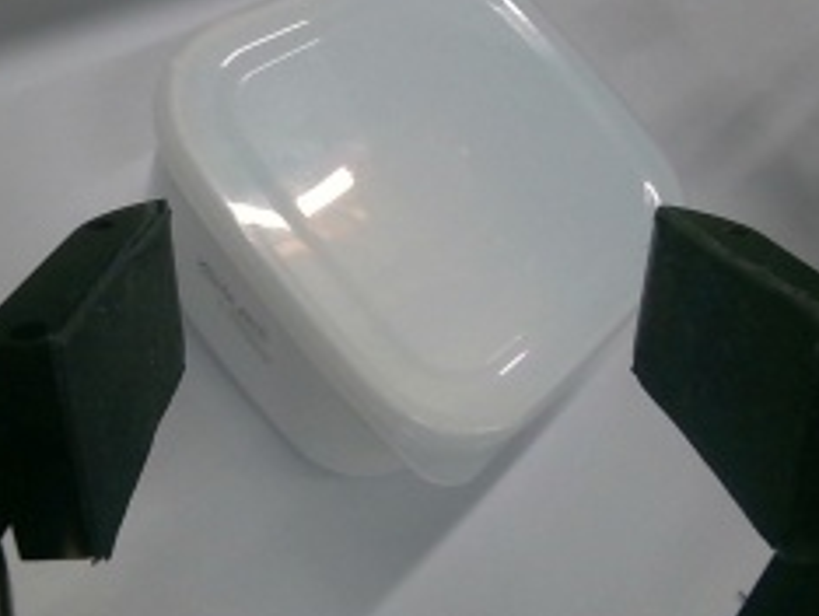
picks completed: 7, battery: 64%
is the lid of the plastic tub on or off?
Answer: the lid is on the tub.
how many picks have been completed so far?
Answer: 7 picks have been completed.
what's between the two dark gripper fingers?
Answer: a pale plastic container with rounded corners is between them.
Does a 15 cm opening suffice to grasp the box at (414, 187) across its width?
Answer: Yep.
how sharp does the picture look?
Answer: a bit soft and blurry
